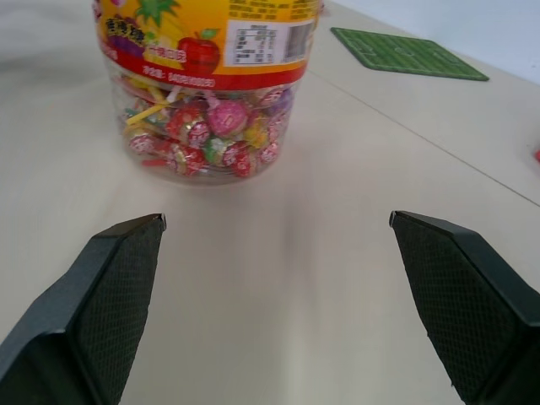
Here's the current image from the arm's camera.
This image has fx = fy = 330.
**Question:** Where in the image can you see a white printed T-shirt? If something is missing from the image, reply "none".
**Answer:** none

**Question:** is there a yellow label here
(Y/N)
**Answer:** Y

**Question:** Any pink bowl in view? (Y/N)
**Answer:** N

